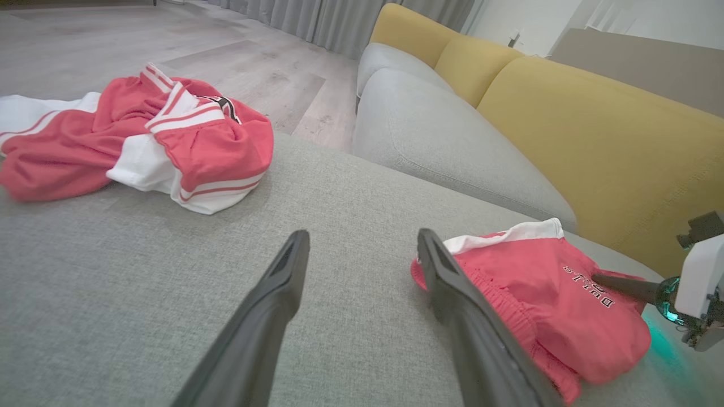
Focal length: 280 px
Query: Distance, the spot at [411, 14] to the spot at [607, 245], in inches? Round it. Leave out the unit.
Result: 98
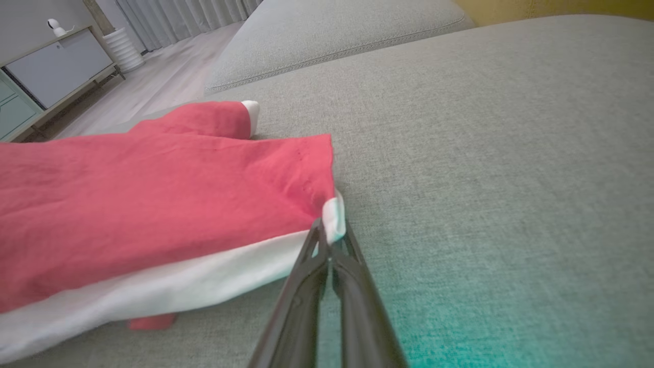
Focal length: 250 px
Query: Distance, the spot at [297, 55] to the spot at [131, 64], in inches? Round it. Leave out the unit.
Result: 124
